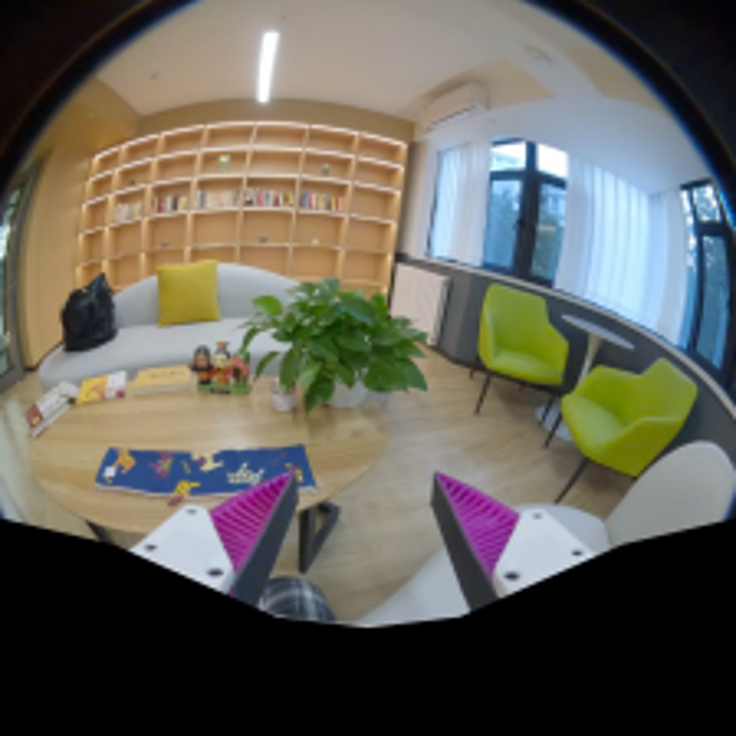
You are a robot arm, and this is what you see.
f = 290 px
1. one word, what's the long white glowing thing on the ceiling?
Light
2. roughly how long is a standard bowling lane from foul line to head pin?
About 18 m (60 ft)
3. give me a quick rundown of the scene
It's a bright lounge with a curved pale sofa, a lit shelving unit behind it and two lime green chairs by the windows. In front is an oval table holding a leafy plant, some books, small figurines and a blue patterned cloth. Two gripper fingers with magenta ribbed insides show at the bottom.
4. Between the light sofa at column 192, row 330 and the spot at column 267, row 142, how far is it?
236 centimeters
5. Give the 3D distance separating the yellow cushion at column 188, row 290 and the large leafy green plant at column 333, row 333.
129 centimeters
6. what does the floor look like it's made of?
Wood or wood-look planks
